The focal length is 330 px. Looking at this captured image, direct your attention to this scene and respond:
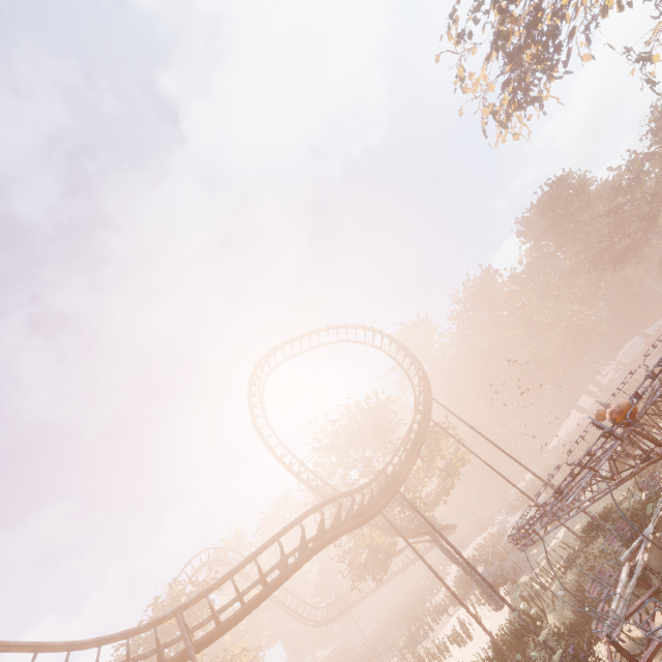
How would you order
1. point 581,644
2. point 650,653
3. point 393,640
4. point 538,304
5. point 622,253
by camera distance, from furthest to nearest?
point 538,304 > point 622,253 > point 393,640 > point 581,644 > point 650,653

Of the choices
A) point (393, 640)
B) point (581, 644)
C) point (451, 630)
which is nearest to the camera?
point (581, 644)

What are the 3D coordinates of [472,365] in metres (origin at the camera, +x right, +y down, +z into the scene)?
(29.94, 7.35, 70.19)

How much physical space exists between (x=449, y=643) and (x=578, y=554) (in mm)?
16264

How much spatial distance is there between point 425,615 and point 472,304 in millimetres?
57034

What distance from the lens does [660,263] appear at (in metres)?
55.3

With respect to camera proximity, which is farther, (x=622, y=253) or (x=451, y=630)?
(x=622, y=253)

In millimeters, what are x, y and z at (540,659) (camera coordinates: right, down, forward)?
(8943, 14022, 14133)

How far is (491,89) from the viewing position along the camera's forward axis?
26844 mm

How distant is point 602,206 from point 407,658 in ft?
280

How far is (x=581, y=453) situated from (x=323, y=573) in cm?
4233

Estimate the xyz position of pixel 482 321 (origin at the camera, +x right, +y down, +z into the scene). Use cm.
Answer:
(3511, -228, 7669)

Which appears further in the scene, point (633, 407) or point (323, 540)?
point (323, 540)

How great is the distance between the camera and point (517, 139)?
30016 mm

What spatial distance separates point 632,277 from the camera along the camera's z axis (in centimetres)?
6706

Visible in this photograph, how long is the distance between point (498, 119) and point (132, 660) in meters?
40.5

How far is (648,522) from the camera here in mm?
14062

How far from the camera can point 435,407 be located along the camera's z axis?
6812 cm

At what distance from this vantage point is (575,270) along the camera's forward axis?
6644 cm

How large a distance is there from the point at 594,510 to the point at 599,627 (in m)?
18.3

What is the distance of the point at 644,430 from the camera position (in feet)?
21.7

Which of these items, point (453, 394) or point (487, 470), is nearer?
point (487, 470)

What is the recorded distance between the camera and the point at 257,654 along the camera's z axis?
4988 centimetres
